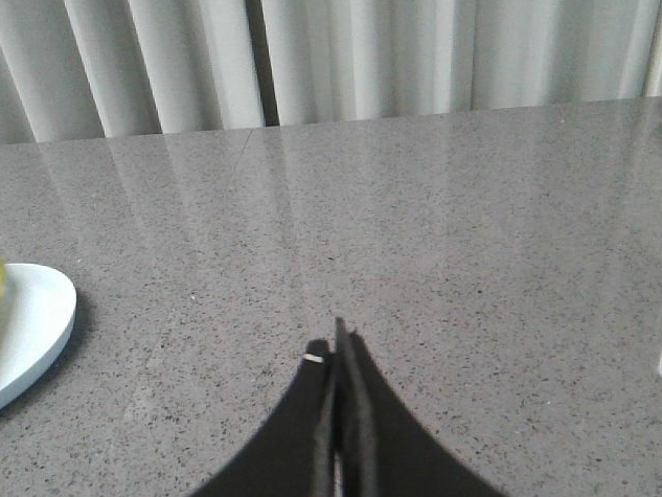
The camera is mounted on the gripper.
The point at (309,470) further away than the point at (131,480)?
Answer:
no
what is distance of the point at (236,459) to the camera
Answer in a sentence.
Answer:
I'd estimate 71 mm.
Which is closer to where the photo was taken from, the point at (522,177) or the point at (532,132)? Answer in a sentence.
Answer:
The closer one is the point at (522,177).
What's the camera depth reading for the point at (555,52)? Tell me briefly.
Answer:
Estimated at 694 mm.
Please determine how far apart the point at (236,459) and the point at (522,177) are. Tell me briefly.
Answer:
Roughly 529 mm.
